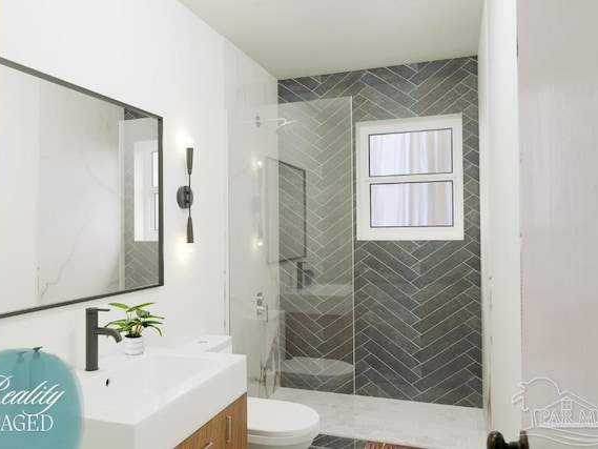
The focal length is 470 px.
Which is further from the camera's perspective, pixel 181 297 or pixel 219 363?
pixel 181 297

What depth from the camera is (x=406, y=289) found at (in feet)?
12.0

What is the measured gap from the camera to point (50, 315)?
1.75 meters

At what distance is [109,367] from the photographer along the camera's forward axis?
1832mm

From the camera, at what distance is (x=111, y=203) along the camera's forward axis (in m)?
2.06

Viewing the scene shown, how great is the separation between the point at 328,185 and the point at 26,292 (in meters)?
1.83

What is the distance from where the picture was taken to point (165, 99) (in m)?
2.47

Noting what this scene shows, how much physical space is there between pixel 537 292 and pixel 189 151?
2.28m

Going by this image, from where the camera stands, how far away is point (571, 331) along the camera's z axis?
0.44 metres

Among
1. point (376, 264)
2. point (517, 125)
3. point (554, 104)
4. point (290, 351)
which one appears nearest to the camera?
point (554, 104)

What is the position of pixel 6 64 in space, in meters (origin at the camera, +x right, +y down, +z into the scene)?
(-1.00, -0.55, 1.58)

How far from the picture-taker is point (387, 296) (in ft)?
12.1

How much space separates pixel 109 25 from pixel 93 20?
10 centimetres

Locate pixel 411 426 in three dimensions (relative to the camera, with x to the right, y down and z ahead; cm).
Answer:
(78, 141, 325)

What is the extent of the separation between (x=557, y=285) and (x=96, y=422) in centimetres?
130

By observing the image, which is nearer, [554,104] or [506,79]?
[554,104]

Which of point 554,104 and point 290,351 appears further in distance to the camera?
point 290,351

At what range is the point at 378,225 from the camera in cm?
387

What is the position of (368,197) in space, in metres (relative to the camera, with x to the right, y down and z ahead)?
(0.58, -0.23, 3.90)

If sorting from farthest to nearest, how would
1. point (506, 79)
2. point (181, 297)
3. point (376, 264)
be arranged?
point (376, 264) → point (181, 297) → point (506, 79)

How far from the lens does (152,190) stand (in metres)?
2.34

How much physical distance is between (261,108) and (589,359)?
2.99 metres

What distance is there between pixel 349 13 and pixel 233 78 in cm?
92
